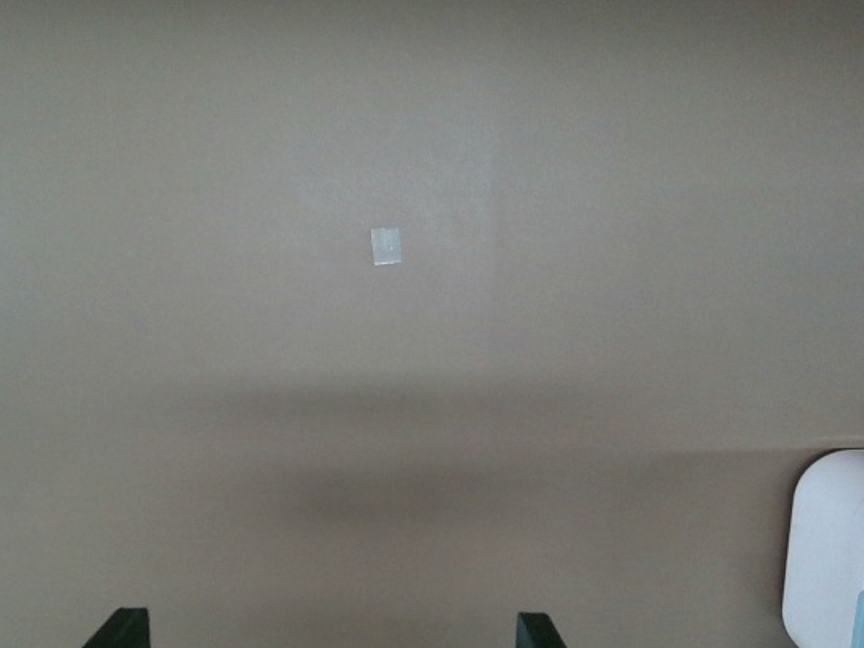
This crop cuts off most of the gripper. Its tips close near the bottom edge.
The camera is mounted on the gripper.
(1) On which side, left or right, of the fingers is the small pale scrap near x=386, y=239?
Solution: Pretty sure it's right.
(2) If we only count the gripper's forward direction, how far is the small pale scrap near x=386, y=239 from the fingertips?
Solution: About 14.9 in, forward only.
